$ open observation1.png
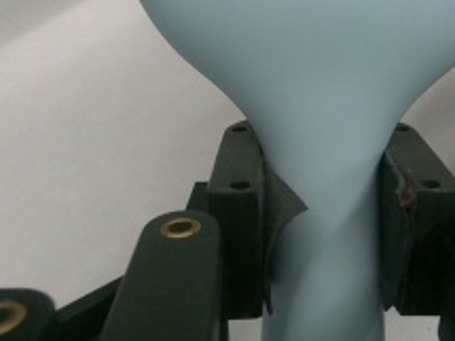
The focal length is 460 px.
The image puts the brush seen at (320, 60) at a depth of 7.7 centimeters.
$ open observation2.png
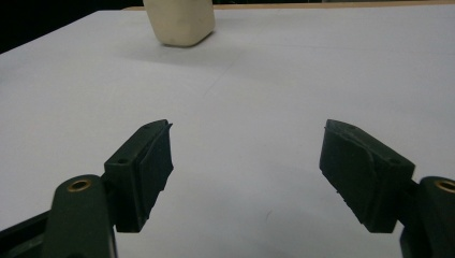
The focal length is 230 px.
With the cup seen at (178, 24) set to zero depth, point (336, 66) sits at -7.0 centimeters.
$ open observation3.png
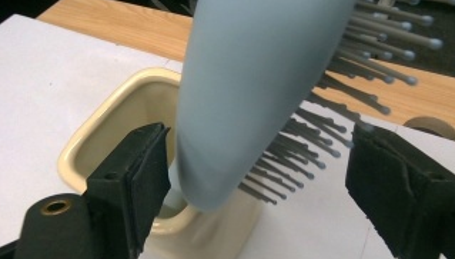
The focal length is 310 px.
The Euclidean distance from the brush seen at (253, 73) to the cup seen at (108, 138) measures 12.1 centimeters.
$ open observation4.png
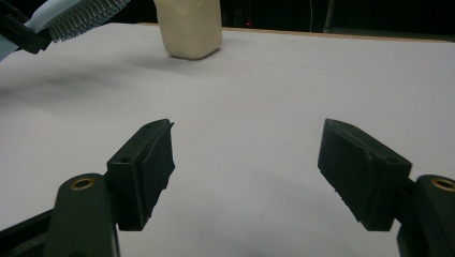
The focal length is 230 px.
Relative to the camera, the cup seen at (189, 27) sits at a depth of 33.4 centimeters.
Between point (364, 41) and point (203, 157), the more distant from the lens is point (364, 41).
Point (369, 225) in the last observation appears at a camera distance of 7.4 centimeters.
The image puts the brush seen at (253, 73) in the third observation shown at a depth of 8.0 centimeters.
